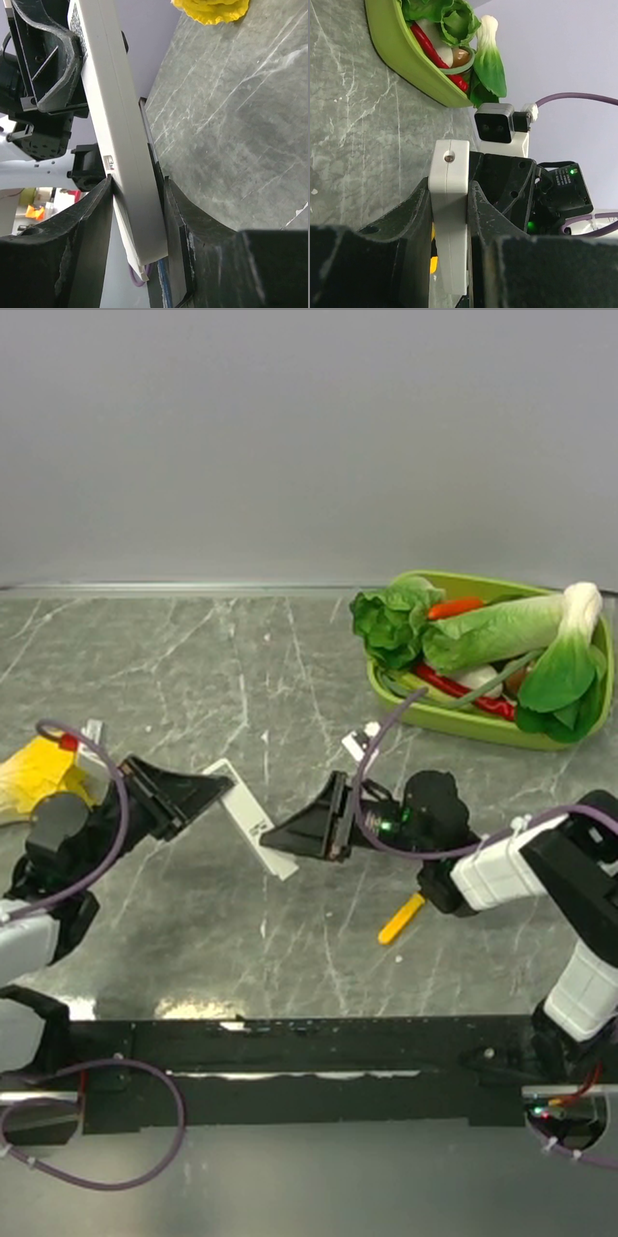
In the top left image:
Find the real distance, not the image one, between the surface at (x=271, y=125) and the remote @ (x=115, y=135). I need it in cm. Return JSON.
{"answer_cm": 18.1}
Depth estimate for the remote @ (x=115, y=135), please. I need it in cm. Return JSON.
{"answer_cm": 12.5}
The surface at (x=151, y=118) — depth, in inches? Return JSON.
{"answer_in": 23.5}
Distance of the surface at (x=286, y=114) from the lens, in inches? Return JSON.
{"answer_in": 9.2}
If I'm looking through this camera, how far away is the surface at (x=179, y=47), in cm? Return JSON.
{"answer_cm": 52.3}
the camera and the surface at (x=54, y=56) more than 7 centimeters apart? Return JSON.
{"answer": true}
